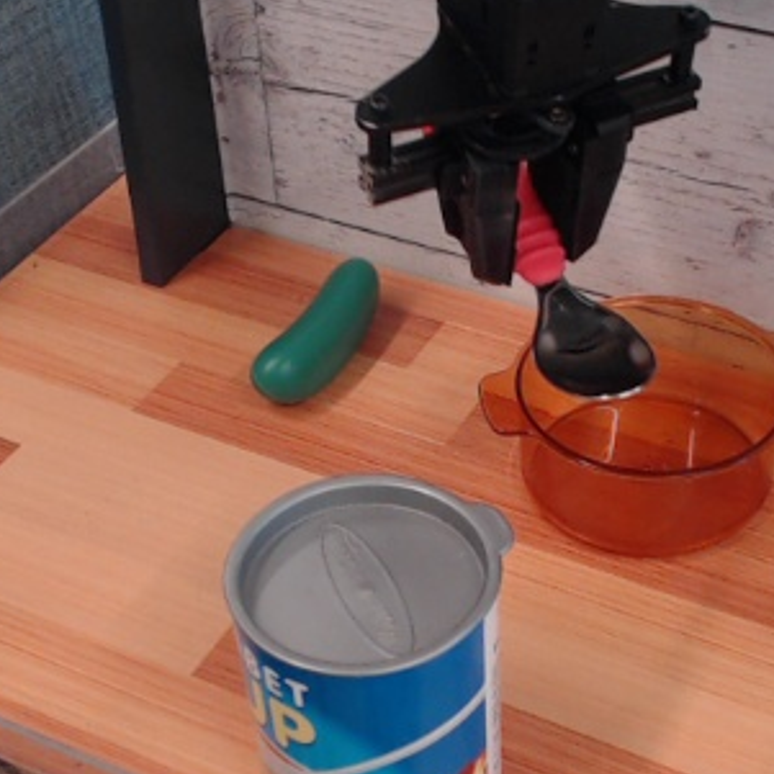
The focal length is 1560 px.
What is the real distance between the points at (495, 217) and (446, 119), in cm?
3.7
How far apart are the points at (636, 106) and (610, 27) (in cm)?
2.4
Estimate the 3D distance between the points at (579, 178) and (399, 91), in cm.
6.3
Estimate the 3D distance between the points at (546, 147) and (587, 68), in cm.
3.1
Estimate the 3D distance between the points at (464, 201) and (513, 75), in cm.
3.9
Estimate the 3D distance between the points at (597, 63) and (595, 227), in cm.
5.9
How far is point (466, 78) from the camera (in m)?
0.411
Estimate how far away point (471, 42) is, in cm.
41.3
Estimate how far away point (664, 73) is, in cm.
44.1
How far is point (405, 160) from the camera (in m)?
0.419
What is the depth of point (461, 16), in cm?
41.3
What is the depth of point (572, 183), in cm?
45.0
